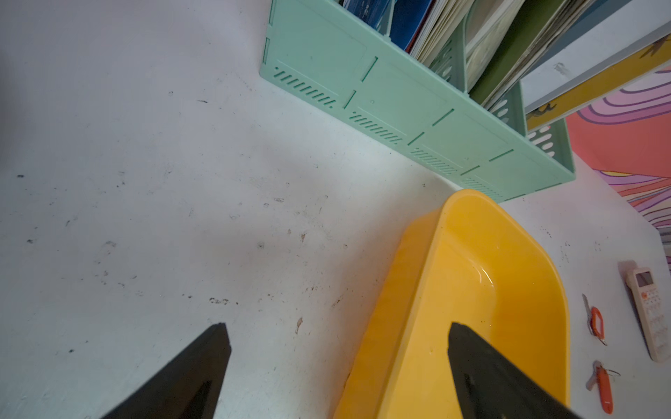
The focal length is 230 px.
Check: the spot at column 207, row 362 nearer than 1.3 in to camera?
Nope

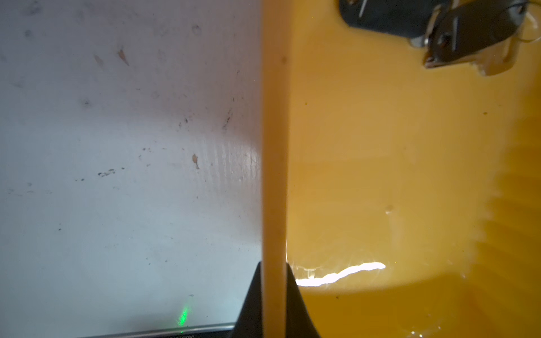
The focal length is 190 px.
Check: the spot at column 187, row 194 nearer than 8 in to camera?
Yep

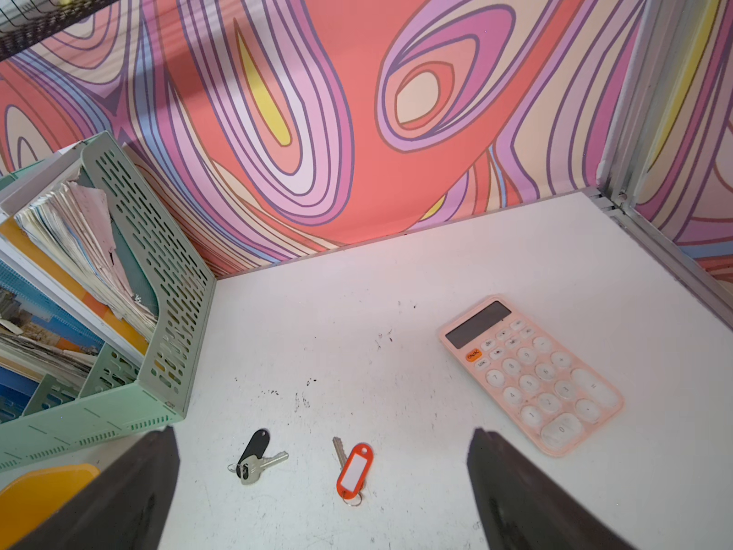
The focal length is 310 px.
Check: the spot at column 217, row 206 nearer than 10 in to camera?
Nope

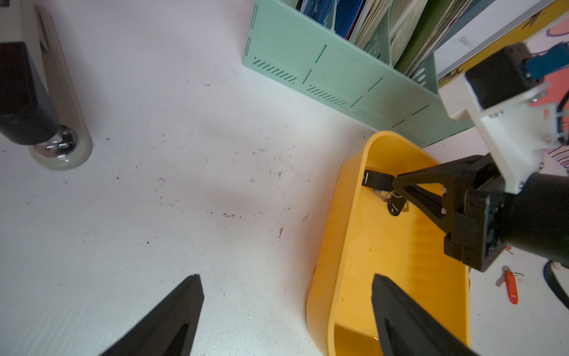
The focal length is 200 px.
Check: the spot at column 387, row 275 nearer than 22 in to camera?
Yep

